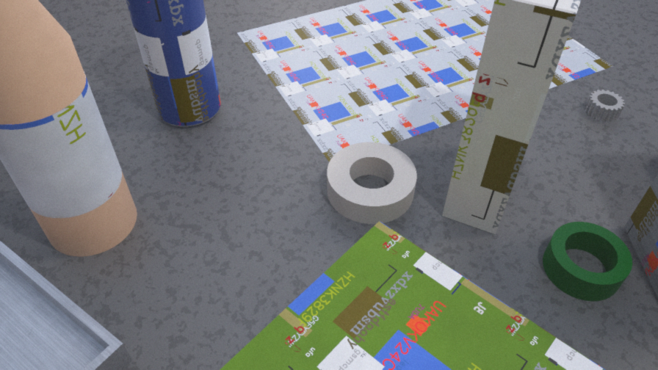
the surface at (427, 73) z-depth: 50.9 cm
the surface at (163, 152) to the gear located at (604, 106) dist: 36.2 cm
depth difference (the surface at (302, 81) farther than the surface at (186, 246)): 12.6 cm
